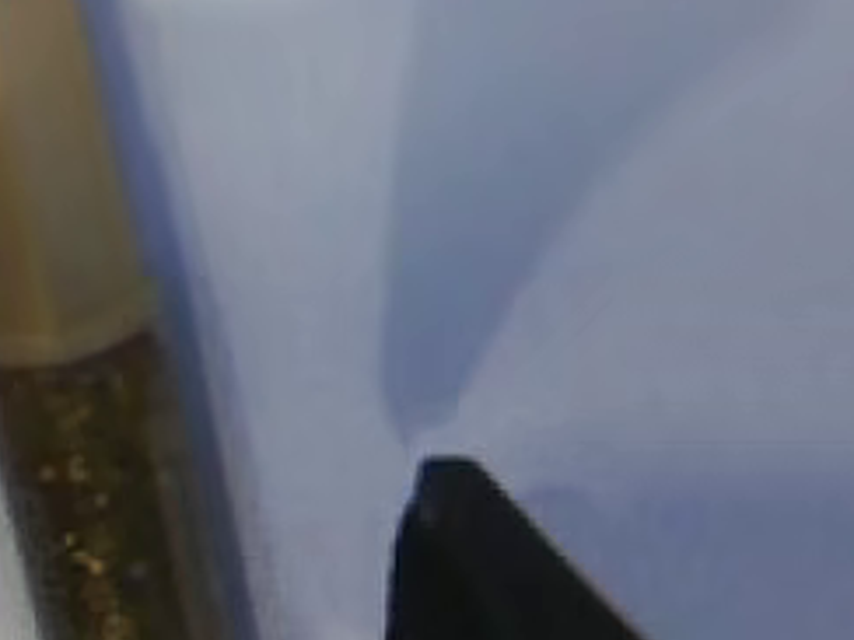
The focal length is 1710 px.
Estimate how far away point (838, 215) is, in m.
0.129
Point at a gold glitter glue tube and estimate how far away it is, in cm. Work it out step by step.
Location: (92, 540)
Edges: (4, 499), (198, 452)
Span in the image = sqrt((198 - 4)^2 + (499 - 452)^2) = 200 px
Physical span ≈ 1.5 cm
Distance from the camera = focal length * physical span / span in the image = 1710 * 1.5 / 200 = 12.8 cm
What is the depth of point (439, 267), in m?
0.131
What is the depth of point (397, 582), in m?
0.111
